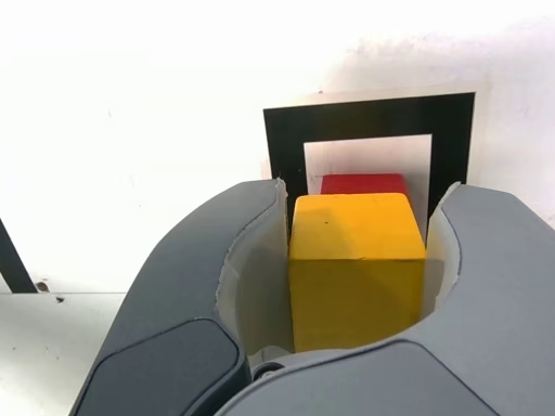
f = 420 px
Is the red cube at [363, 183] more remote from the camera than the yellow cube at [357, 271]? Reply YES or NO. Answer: YES
